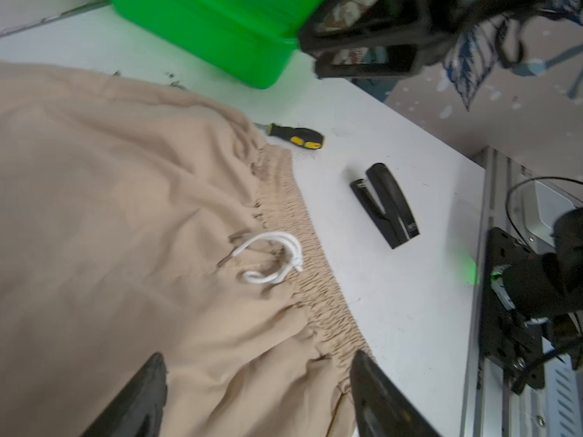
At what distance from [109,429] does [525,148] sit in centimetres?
72.9

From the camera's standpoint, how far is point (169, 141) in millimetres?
293

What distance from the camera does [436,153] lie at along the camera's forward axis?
0.520 metres

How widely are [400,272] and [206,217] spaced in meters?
0.251

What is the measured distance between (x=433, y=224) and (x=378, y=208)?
0.099 meters

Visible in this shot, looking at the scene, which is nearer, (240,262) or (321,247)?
(240,262)

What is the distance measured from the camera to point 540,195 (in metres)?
0.505

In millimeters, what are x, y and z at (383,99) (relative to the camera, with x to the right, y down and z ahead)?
(198, -248, 616)

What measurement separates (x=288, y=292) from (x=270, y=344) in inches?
2.01

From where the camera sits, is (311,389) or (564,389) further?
(564,389)

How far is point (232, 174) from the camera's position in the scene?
303mm

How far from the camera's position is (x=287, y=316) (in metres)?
0.256

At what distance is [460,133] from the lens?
0.601m

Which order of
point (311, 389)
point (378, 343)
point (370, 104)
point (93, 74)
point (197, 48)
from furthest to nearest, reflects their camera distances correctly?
point (370, 104), point (197, 48), point (93, 74), point (378, 343), point (311, 389)

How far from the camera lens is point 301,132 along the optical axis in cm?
38.9

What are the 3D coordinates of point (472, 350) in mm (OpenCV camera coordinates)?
(203, 141, 340)

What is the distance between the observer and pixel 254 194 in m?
0.305

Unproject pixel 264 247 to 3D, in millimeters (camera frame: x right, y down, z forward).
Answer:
(-31, 30, 289)

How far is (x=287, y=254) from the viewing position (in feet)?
0.939

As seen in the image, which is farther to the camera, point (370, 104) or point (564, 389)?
point (370, 104)

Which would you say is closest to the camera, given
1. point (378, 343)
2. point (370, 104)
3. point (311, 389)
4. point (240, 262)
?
point (311, 389)

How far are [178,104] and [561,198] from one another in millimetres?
654

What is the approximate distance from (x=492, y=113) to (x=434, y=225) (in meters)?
0.291
